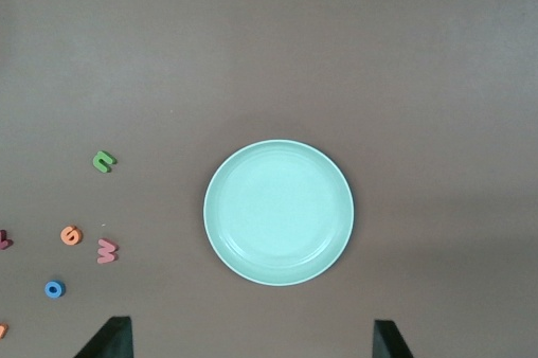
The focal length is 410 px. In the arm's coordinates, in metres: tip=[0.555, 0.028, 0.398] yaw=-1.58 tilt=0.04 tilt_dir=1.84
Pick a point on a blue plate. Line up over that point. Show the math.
Blue plate: pixel (279, 201)
Going straight down, the gripper lands at: (284, 186)
Gap right in the image: about -0.008 m
Gap up in the image: about -0.021 m
Image right, in the arm's axes = (cos(yaw), sin(yaw)) = (cos(-1.58), sin(-1.58)) = (-0.009, -1.000)
Image up, in the arm's axes = (-sin(yaw), cos(yaw)) = (1.000, -0.009)
Move = gap right * image right + gap up * image up = -0.008 * (-0.009, -1.000) + (-0.021) * (1.000, -0.009) = (-0.021, 0.008) m
Target = tip + move = (0.555, 0.028) + (-0.021, 0.008) = (0.534, 0.036) m
Length of the move = sqrt((-0.021)^2 + 0.008^2) = 0.022 m
Lined up already (within 0.02 m)? 0.022 >= 0.02, so no
